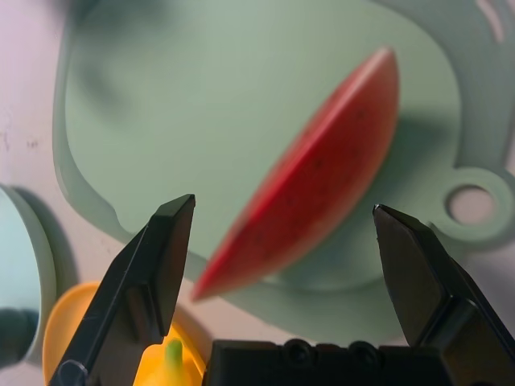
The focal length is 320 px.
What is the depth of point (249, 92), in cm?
20.9
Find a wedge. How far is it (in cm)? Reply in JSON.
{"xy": [322, 173], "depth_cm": 13.0}
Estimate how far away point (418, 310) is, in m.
0.088
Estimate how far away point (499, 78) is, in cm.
14.2
